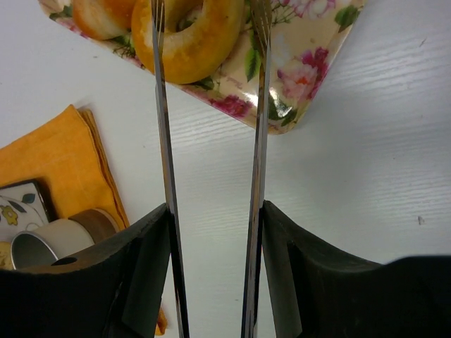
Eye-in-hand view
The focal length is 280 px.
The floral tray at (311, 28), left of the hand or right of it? Pretty sure it's right.
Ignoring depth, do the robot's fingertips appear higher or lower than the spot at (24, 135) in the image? The robot's fingertips are lower in the image.
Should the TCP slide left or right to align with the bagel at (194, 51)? Left, as far as I can tell.
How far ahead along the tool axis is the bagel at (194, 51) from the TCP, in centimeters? I'd say 11.0cm.
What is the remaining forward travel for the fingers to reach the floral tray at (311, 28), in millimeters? Something like 122mm.
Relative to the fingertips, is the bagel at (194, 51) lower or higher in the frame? The bagel at (194, 51) is higher in the frame.
